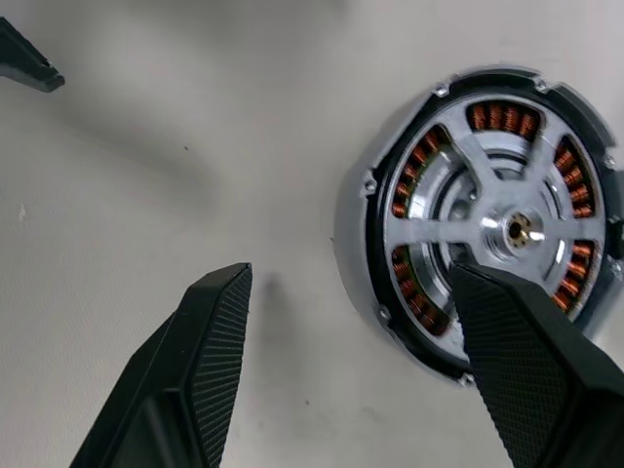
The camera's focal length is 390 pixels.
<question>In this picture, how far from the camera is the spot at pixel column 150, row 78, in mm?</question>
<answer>113 millimeters from the camera.</answer>
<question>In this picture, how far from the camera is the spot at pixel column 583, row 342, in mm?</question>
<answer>63 millimeters from the camera.</answer>
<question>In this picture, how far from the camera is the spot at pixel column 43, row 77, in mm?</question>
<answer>93 millimeters from the camera.</answer>
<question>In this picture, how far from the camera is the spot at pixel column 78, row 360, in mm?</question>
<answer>109 millimeters from the camera.</answer>
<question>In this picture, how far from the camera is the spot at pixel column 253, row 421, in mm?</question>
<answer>121 millimeters from the camera.</answer>
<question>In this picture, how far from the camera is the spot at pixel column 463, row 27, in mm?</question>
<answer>139 millimeters from the camera.</answer>
